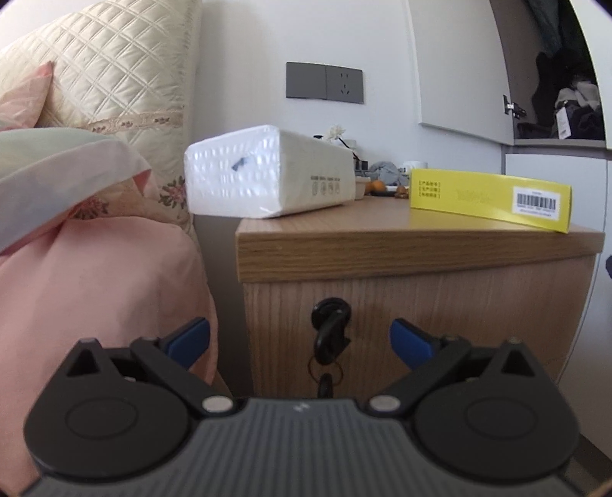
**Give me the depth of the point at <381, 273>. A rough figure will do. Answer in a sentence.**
The z-distance from the camera to the point at <381, 273> is 15 cm.

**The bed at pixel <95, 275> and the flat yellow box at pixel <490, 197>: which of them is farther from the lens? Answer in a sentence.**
Between the bed at pixel <95, 275> and the flat yellow box at pixel <490, 197>, the one lying at greater depth is the flat yellow box.

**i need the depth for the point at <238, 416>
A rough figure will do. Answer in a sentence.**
The distance between the lens and the point at <238, 416> is 5 cm.

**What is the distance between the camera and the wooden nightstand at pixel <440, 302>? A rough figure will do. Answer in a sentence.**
The depth of the wooden nightstand at pixel <440, 302> is 17 cm.

